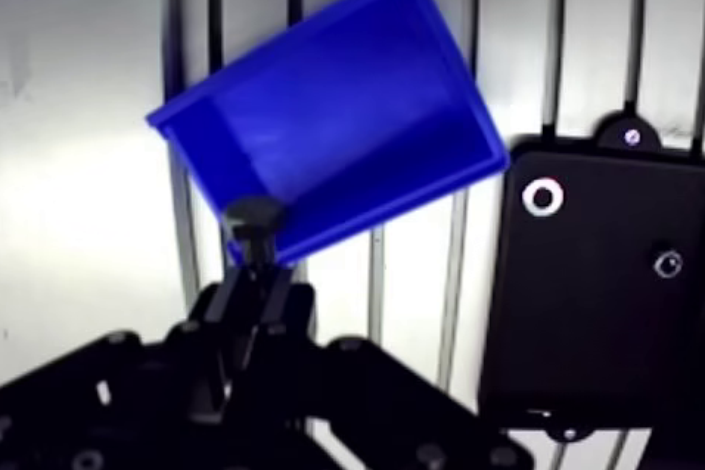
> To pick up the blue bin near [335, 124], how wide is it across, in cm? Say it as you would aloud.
Ten centimetres
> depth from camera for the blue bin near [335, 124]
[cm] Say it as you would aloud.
Thirty-three centimetres
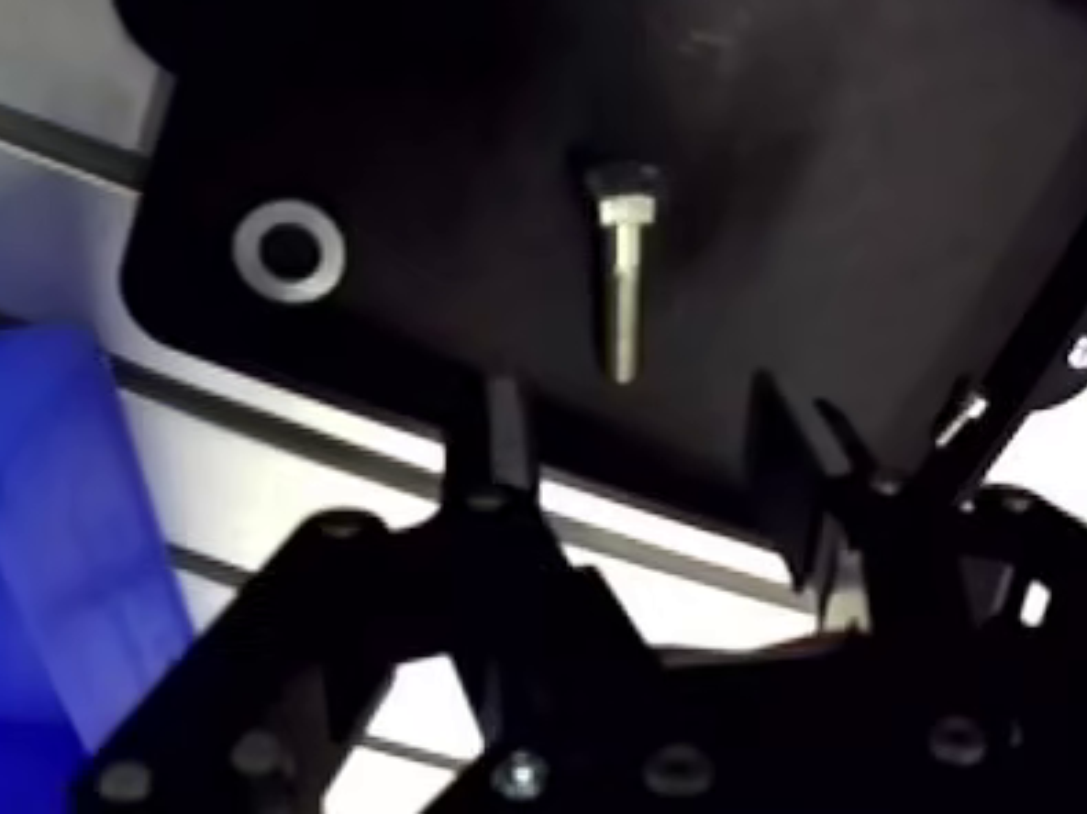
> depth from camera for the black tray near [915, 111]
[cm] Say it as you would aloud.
Twenty centimetres
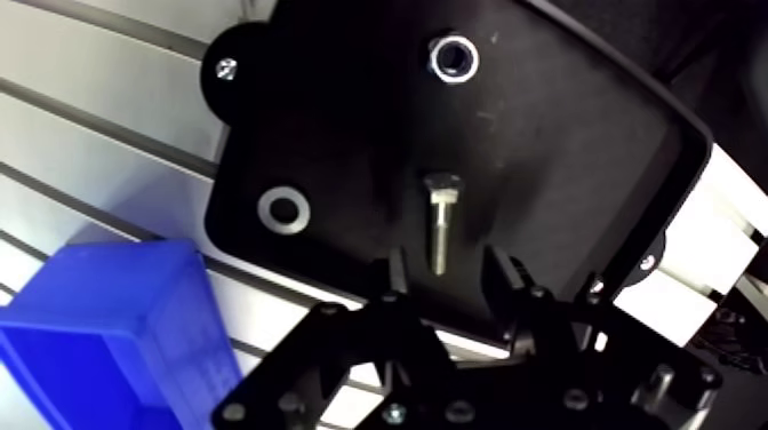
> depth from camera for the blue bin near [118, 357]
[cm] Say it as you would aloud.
Twenty-five centimetres
